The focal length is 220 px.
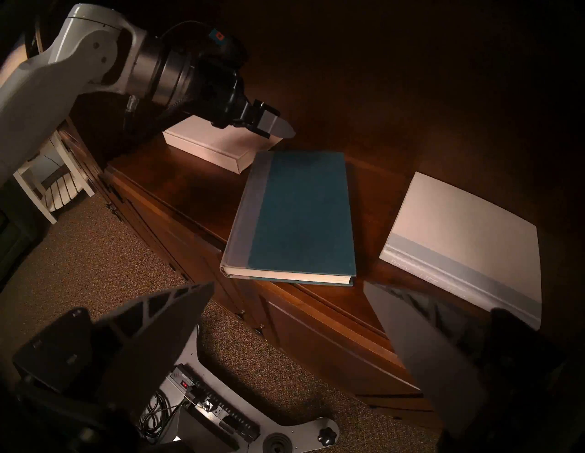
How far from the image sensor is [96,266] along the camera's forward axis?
3.871ft

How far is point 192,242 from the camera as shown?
0.36 meters

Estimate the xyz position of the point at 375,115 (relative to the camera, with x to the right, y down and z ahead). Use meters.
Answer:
(0.145, -0.183, 0.355)

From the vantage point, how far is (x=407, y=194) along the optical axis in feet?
1.12

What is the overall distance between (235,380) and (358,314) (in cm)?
83.6

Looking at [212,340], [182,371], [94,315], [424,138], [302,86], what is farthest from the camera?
[94,315]

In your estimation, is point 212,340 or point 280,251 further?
point 212,340

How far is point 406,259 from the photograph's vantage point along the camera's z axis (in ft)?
0.89

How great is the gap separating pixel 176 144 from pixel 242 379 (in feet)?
2.90

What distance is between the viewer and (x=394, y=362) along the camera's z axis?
0.753ft

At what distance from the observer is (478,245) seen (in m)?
0.28

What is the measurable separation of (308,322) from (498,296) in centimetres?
24.5

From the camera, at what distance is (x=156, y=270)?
115.9 cm

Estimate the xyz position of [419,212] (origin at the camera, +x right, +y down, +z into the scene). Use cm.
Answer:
(19.5, -1.9, 31.6)

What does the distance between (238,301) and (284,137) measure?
36.4cm

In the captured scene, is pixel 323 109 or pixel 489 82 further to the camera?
pixel 323 109

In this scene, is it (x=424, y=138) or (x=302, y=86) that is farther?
(x=302, y=86)

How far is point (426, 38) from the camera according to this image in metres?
0.23

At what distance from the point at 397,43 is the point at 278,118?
199 millimetres

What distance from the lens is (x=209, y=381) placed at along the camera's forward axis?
753 mm

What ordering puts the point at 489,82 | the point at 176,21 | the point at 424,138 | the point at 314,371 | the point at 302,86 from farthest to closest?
the point at 314,371 > the point at 176,21 > the point at 302,86 > the point at 424,138 > the point at 489,82

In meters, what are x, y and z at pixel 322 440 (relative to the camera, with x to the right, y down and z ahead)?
(0.102, 0.656, 0.564)

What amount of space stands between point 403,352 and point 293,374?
94.5cm
